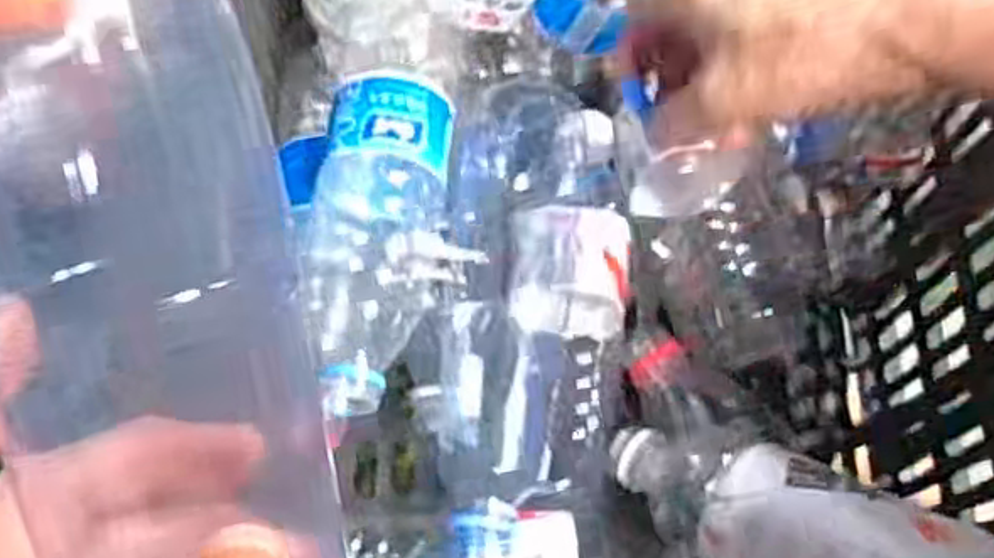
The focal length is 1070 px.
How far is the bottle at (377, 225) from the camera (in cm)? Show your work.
Endpoints: (390, 71), (349, 422)
True size ≈ 17.0 cm
Size in pixels = √((390 - 349)² + (422 - 71)²) = 353 px
Distance from the camera = focal length × true size / size in pixels = 1070 × 17.0 / 353 = 51.5 cm
